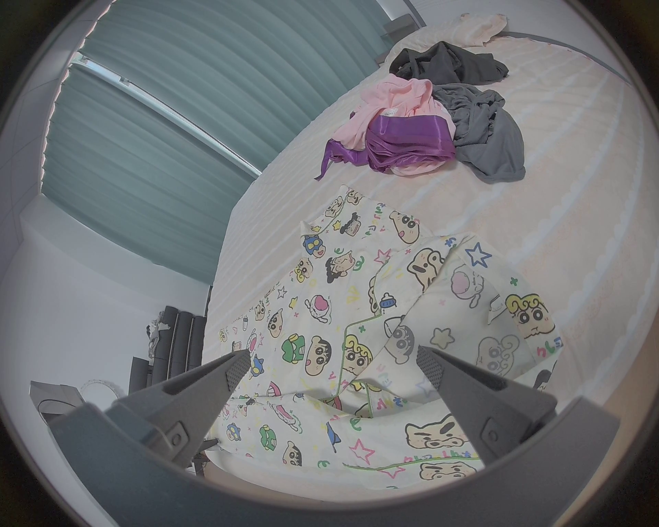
1. Do you think the spot at (443, 176) or the spot at (356, 405) is closer to the camera?
(A) the spot at (356, 405)
(B) the spot at (443, 176)
(A)
2. is the spot at (451, 326) closer than 7 cm to the camera
(A) No
(B) Yes
(A)
3. Can you see whether the spot at (352, 373) or the spot at (274, 131) is farther from the camera?
(A) the spot at (274, 131)
(B) the spot at (352, 373)
(A)
4. I want to know how far the spot at (417, 218) is from the camera.
(A) 15 cm
(B) 22 cm
(B)
5. Guess how far the spot at (238, 267) is from the lens.
(A) 28 cm
(B) 59 cm
(C) 260 cm
(D) 124 cm
(B)
6. What's the length of the vector from the spot at (451, 326) to the spot at (352, 373)?
(A) 24 cm
(B) 12 cm
(B)
